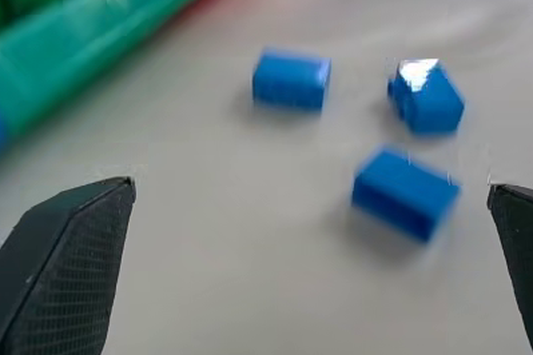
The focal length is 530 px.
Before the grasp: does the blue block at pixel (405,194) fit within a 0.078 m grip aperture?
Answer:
yes
